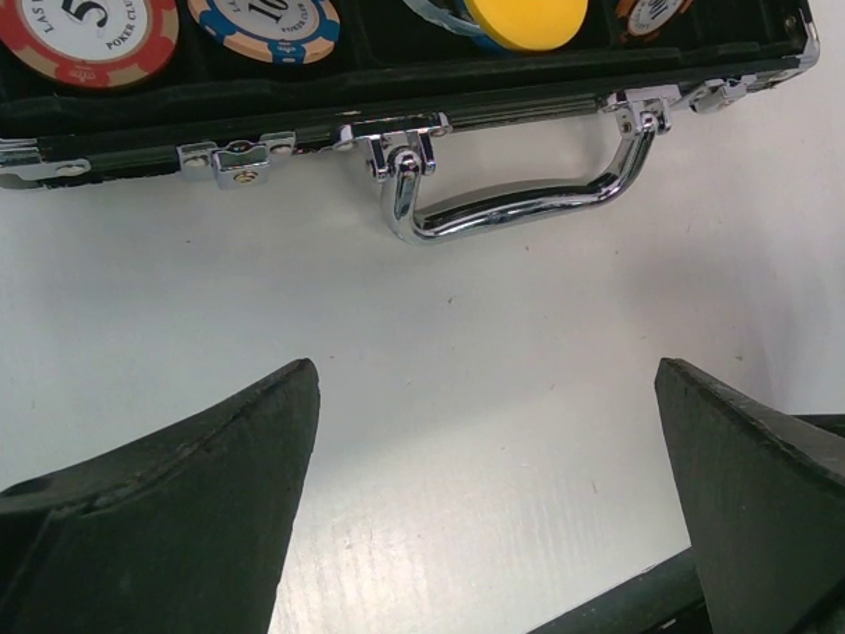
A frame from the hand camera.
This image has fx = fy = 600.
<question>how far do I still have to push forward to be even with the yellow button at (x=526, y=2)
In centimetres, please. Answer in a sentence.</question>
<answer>Only counting the approach direction, the yellow button at (x=526, y=2) is forward of the fingertip plane by 12.4 centimetres.</answer>
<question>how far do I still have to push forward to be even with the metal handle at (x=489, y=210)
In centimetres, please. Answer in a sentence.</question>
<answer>Only counting the approach direction, the metal handle at (x=489, y=210) is forward of the fingertip plane by 7.6 centimetres.</answer>
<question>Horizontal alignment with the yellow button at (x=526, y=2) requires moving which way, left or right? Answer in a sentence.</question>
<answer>In the photo, the yellow button at (x=526, y=2) is found to the right of the gripper.</answer>
